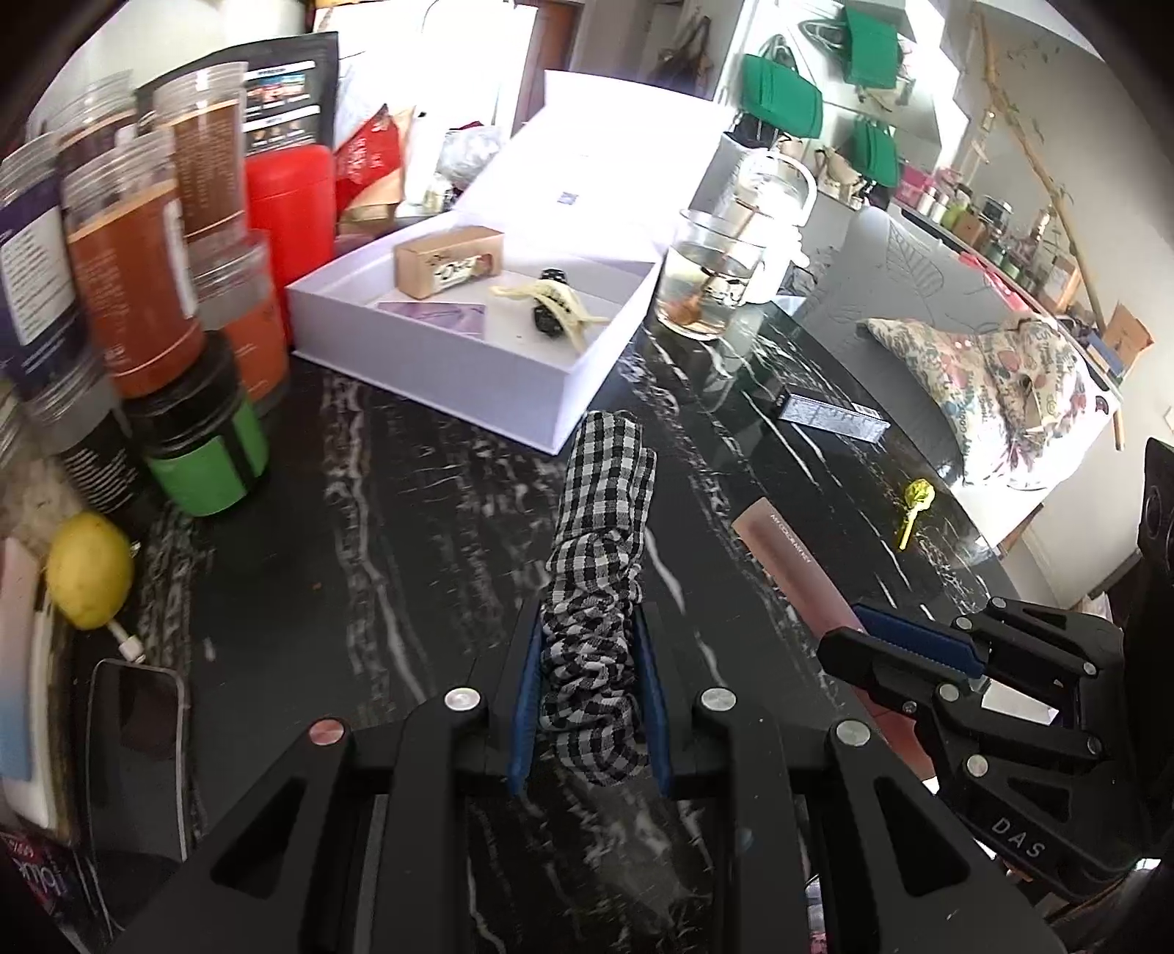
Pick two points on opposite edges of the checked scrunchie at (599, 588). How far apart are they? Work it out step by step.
Actual span ≈ 2.5 cm
Opposite edges: (544, 596), (641, 599)
Apparent span = √((641 - 544)² + (599 - 596)²) = 97 px
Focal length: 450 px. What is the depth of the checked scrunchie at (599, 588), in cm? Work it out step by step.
Depth = focal length × actual span / apparent span = 450 × 2.5 / 97 = 11.6 cm
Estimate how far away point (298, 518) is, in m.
0.201
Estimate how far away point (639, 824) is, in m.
0.145
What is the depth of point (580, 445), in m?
0.123
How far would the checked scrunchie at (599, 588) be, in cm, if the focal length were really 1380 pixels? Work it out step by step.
Depth = focal length × actual span / apparent span = 1380 × 2.5 / 97 = 35.6 cm
